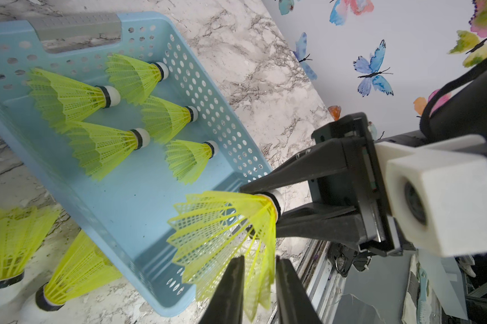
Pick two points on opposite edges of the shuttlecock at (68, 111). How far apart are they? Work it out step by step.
True span ≈ 5.9 cm
Edges: (63, 132), (76, 80)
Apparent span = sqrt((76 - 63)^2 + (132 - 80)^2) = 54 px
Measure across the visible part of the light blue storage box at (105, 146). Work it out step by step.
True span ≈ 21.9 cm
Edges: (52, 194), (200, 64)
Apparent span = sqrt((200 - 52)^2 + (194 - 64)^2) = 197 px
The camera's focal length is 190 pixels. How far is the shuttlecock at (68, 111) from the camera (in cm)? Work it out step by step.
Depth = focal length * true span / apparent span = 190 * 5.9 / 54 = 20.8 cm
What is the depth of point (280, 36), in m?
0.586
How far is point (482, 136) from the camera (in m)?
0.112
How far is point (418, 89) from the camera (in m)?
0.515
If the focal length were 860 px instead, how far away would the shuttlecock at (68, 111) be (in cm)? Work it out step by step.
Depth = focal length * true span / apparent span = 860 * 5.9 / 54 = 94.0 cm
